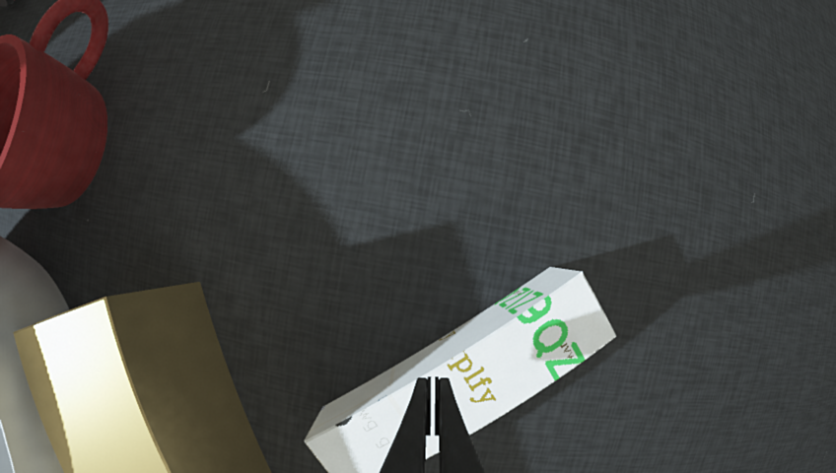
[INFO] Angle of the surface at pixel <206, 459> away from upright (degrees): 0
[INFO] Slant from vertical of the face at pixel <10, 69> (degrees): 2
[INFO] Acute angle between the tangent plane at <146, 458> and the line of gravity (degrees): 90
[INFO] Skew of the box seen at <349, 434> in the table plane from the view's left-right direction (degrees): 32
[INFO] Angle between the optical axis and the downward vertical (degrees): 2
